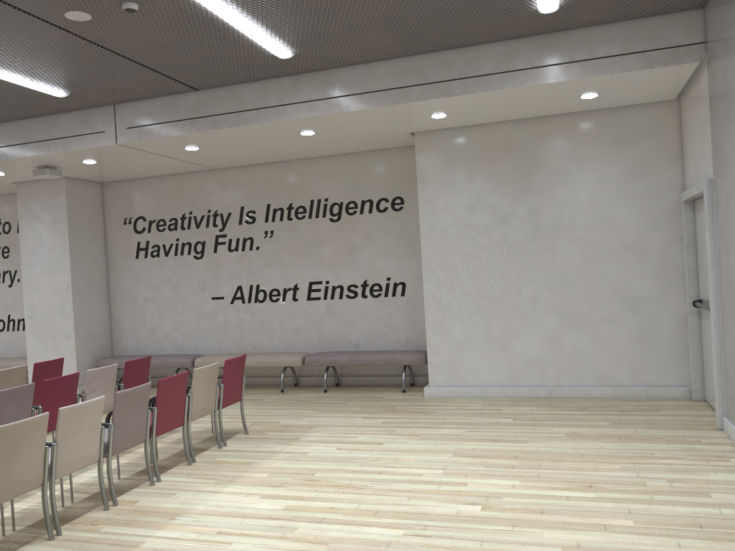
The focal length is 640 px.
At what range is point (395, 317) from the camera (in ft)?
31.0

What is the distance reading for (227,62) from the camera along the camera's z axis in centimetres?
672

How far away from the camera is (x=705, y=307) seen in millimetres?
6578

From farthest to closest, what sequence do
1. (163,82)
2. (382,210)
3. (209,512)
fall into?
(382,210) > (163,82) > (209,512)

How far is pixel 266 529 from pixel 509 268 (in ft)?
16.0

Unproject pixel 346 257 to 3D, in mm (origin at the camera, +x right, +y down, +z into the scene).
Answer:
(-321, -287, 9654)

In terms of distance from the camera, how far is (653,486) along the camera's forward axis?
4704mm

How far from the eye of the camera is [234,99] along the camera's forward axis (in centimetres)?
750

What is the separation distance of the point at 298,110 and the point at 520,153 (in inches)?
111

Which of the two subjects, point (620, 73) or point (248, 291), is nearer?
point (620, 73)

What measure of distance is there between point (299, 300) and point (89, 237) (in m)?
3.80

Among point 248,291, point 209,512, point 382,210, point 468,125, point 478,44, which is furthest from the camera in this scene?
point 248,291

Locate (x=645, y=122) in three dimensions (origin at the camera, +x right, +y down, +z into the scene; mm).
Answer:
(3308, -1829, 7570)

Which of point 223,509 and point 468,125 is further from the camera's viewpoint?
point 468,125

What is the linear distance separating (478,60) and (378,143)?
2584mm

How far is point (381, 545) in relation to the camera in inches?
156

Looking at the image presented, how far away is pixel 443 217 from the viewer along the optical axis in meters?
8.33

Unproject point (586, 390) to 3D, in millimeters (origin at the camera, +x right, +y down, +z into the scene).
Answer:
(2684, 1403, 7791)

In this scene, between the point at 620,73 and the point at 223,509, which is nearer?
the point at 223,509

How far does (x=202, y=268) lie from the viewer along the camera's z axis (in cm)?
1042

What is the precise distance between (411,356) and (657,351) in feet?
10.2

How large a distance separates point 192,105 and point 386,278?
3.65 meters

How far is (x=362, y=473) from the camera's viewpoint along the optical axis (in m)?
5.40
